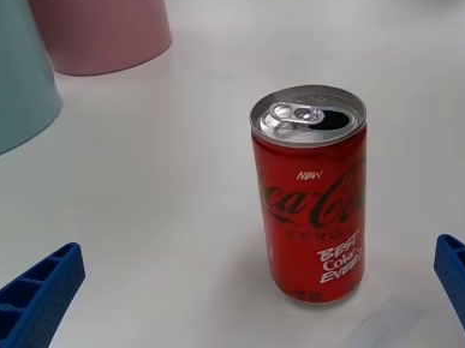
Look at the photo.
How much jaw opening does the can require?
Maybe 49 millimetres.
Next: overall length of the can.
That's around 111 millimetres.
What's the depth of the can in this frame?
That's 206 millimetres.
